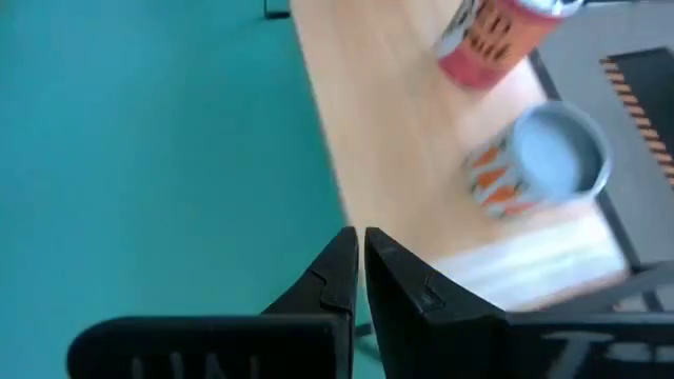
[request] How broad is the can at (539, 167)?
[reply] ~60 millimetres
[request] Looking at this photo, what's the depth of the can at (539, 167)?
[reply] ~205 millimetres
